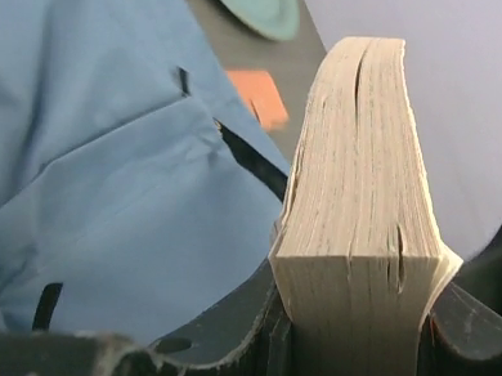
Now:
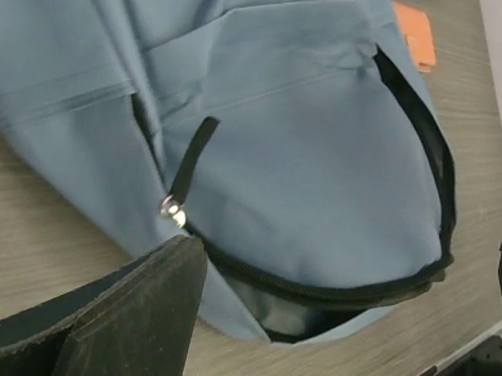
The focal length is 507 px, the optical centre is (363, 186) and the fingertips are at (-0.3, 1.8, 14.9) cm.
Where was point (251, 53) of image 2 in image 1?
[85, 189]
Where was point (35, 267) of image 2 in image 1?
out of view
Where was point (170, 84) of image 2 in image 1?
out of view
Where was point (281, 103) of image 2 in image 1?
[133, 221]
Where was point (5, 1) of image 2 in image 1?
out of view
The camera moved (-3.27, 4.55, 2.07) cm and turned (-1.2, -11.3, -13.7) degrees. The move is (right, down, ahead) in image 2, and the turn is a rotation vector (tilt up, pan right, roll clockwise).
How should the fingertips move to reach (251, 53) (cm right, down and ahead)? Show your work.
In image 1: (85, 189)
Lens distortion: small
Corrected for the turn = (85, 189) rotated by (1.2, 11.3, 13.7) degrees = (210, 129)
Shift in y = 129 - 53 = 76 px
Pixels from centre = 129 - 186 = -57 px
Depth = (focal length * move down - pixels from centre * move ahead) / shift = (507 * 4.55 - (-57) * 2.07) / 76 = (2306.85 - (-117.99)) / 76 = 2424.84 / 76 = 31.9 cm
Right of the camera = (x - centre x) * depth / focal length = (251 - 363) * 31.9 / 507 = -7.0 cm
Down from the camera = (y - centre y) * depth / focal length = (53 - 186) * 31.9 / 507 = -8.4 cm
From the fingertips = (right, down, depth) - fingertips = (-7.0, -8.4, 31.9) - (-0.3, 1.8, 14.9) = (-6.7, -10.2, 17.0) cm
Between the fingers? no
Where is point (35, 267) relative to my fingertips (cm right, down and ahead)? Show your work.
In image 1: out of view, so can't triangulate
Estimated depth ~ 26.3 cm
Right of the camera ~ -17.2 cm
Down from the camera ~ 4.2 cm
From the fingertips = (right, down, depth) - fingertips = (-17.2, 4.2, 26.3) - (-0.3, 1.8, 14.9) = (-16.9, 2.4, 11.4) cm
Between the fingers? no
